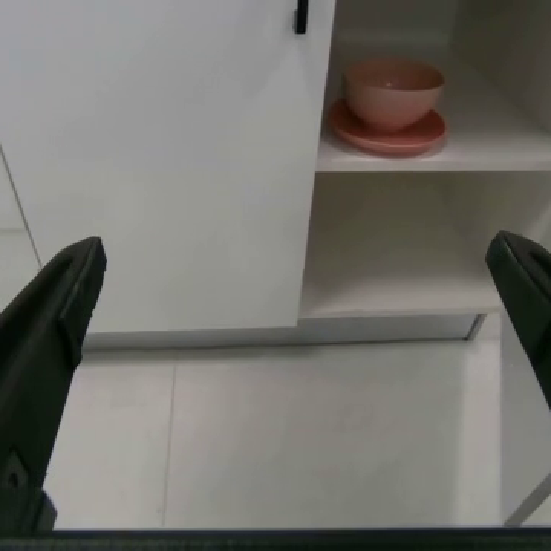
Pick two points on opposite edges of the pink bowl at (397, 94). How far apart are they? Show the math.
Physical size ≈ 12.8 cm
Endpoints: (345, 94), (440, 94)
Size in the image = 440 - 345 = 95 px
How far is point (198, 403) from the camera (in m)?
0.86
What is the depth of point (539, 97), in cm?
77.7
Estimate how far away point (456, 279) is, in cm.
92.6
